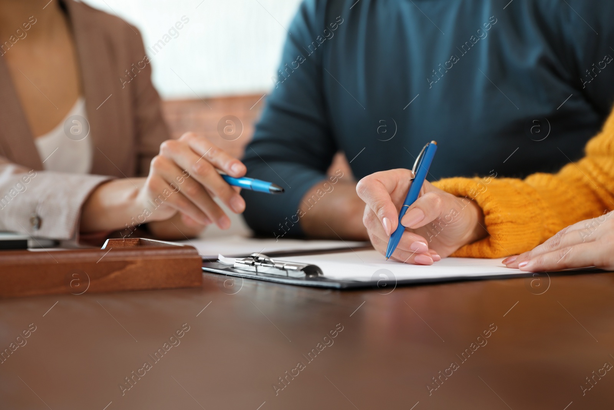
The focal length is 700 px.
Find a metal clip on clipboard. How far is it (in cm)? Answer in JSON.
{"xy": [276, 267], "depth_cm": 60.4}
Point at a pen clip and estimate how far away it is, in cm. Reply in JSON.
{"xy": [418, 161], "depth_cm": 66.2}
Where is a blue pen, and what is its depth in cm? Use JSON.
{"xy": [413, 191], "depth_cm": 65.2}
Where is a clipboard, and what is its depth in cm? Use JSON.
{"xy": [377, 281], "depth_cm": 56.0}
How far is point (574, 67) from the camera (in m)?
0.979
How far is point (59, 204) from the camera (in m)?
0.845
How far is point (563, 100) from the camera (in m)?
0.973
